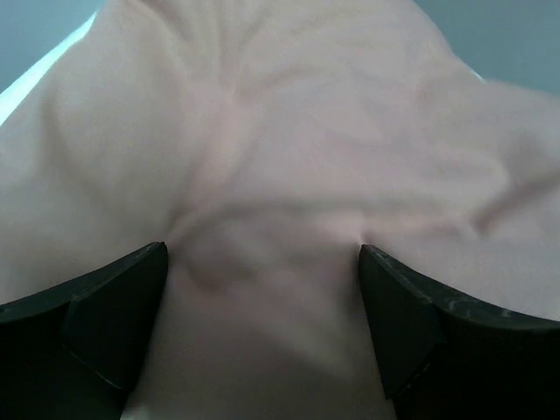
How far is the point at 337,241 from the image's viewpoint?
13.3 centimetres

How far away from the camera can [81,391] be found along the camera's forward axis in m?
0.087

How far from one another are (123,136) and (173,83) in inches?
1.17

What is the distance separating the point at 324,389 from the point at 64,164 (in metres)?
0.127

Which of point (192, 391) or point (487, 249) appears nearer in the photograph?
point (192, 391)

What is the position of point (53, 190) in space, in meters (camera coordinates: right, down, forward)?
(-0.083, -0.009, 0.128)

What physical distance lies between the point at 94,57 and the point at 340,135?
110 mm

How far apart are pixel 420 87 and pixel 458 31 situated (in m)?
0.059

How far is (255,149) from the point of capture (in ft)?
0.443

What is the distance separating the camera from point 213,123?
13.9 centimetres

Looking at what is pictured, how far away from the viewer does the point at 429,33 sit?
170 mm

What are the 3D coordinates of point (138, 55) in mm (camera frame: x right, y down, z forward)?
(-58, -68, 146)

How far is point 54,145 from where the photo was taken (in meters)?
0.133

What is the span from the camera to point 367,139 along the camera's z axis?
14.7cm

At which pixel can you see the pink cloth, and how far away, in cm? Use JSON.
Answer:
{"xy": [270, 166], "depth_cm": 13.2}

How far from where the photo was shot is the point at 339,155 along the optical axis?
0.138 meters

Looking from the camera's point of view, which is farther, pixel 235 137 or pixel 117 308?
pixel 235 137

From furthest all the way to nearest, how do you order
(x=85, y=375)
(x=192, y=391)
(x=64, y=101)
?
(x=64, y=101) > (x=192, y=391) > (x=85, y=375)
